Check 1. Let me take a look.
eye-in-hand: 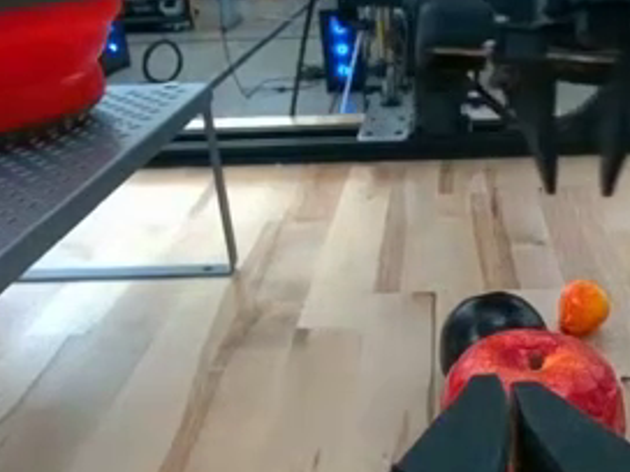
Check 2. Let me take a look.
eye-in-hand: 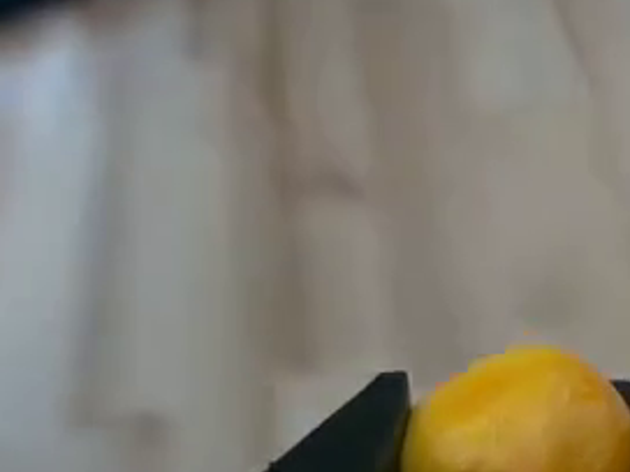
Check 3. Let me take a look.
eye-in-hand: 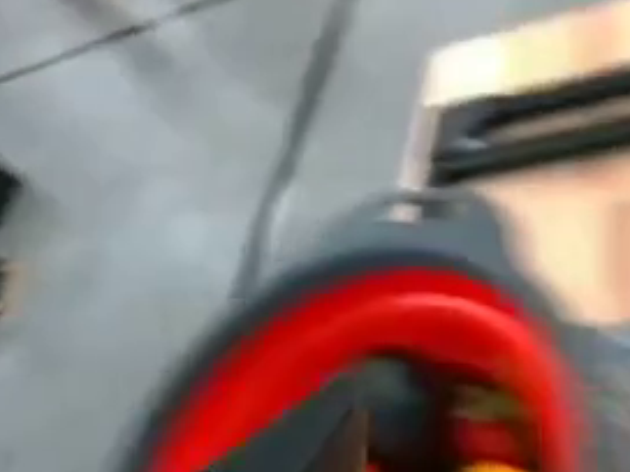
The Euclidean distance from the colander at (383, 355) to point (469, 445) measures 5.0cm.
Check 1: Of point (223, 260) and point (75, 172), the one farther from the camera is point (223, 260).
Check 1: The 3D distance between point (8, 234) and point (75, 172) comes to 8.2cm.
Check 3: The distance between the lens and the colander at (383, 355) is 30.1cm.
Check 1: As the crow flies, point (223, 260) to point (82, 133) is 19.9cm.
